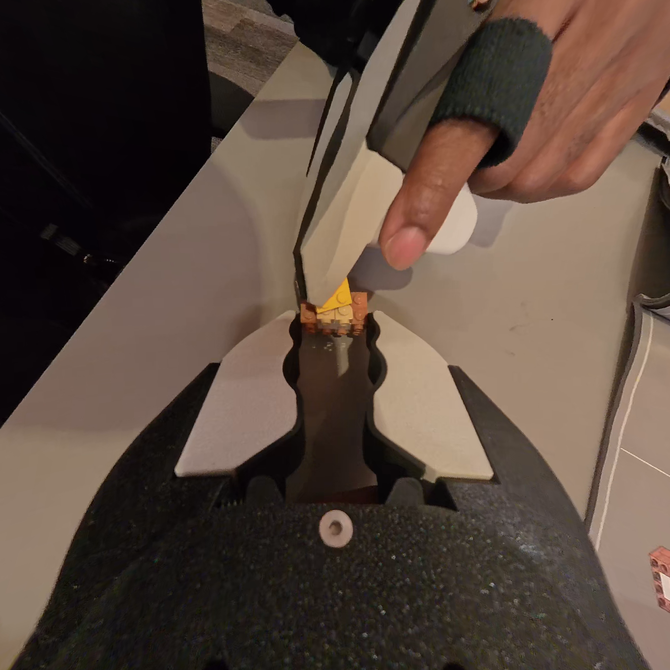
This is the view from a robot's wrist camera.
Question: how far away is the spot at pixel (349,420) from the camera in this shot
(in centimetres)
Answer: about 14.6 centimetres

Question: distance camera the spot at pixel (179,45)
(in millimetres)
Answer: about 174 millimetres

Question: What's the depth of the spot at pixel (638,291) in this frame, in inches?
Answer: about 7.3 inches

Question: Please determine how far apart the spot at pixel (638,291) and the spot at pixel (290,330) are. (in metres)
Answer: about 0.233 metres

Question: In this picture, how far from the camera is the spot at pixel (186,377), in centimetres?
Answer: about 14.6 centimetres

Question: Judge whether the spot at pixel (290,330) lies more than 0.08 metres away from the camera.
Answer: yes

